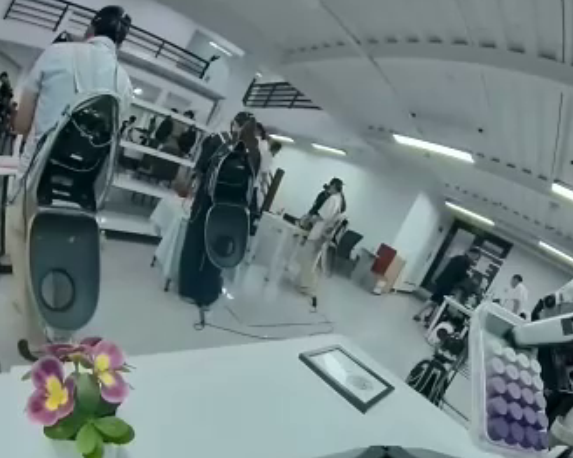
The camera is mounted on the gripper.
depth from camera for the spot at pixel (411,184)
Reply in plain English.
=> Approximately 4.55 metres.
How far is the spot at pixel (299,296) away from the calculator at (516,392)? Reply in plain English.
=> About 3.30 metres.
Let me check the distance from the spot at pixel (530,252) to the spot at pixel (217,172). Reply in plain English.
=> Close to 4.78 metres.
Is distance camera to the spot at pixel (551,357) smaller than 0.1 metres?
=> no
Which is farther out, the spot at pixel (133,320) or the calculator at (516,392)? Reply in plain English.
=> I'd go with the spot at pixel (133,320).
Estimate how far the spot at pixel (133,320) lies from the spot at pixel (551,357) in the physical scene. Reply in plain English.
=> Roughly 2.16 metres.
